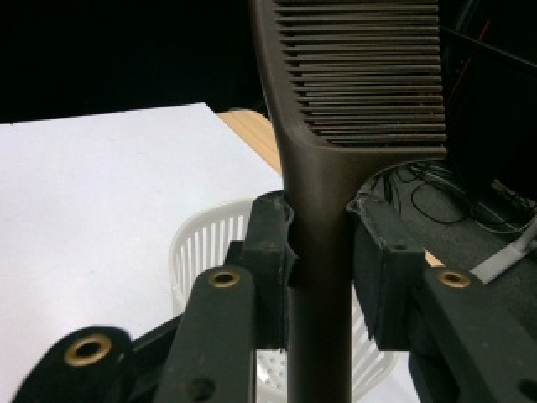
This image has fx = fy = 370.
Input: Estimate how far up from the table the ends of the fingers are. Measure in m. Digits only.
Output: 0.180
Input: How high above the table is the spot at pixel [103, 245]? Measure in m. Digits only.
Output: 0.000
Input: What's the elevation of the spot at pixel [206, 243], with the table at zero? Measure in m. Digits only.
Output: 0.072
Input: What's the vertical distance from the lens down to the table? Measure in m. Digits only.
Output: 0.252
